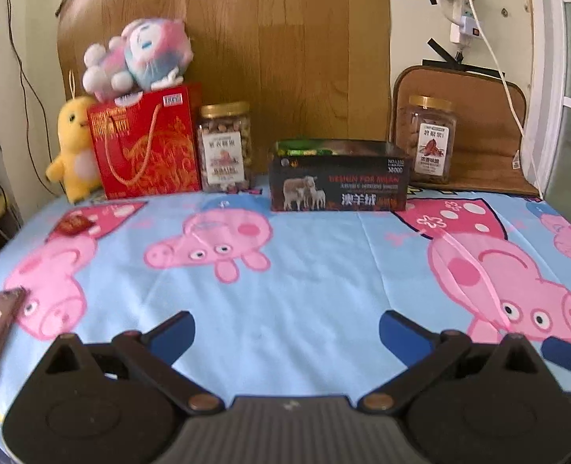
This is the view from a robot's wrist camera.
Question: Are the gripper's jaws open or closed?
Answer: open

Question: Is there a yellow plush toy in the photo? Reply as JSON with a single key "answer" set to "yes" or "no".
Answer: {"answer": "yes"}

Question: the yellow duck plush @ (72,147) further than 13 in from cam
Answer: yes

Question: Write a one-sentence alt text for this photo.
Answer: A black gripper faces a table with a blue and pink printed cloth, with soft toys, a red box, two lidded jars and a dark box along the back.

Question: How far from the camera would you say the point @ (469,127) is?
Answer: 20.4 in

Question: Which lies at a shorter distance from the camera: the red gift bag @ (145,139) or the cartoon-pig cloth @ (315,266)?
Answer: the cartoon-pig cloth

